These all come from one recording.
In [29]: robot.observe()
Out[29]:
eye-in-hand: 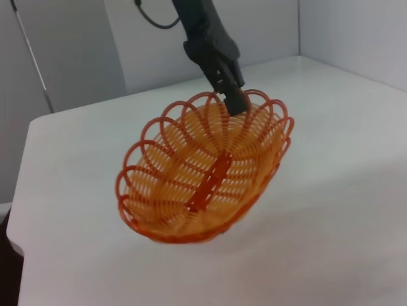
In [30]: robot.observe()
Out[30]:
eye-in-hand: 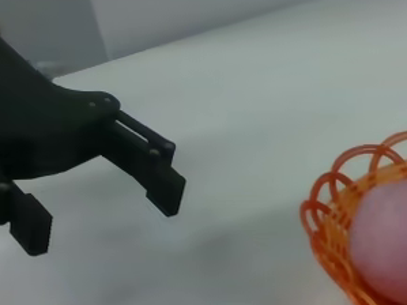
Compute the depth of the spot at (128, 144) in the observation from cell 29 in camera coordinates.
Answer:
0.563 m.
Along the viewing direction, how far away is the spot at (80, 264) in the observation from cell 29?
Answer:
0.346 m.
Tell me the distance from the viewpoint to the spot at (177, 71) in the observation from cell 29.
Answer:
0.804 m.
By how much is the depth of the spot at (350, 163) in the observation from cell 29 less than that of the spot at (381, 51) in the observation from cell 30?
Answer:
0.231 m.
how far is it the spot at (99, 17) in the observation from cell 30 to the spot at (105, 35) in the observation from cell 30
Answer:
0.019 m.
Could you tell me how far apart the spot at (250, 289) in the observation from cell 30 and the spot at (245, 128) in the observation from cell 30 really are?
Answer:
0.207 m.
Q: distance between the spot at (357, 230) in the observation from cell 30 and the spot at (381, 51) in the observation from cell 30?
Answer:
0.361 m.
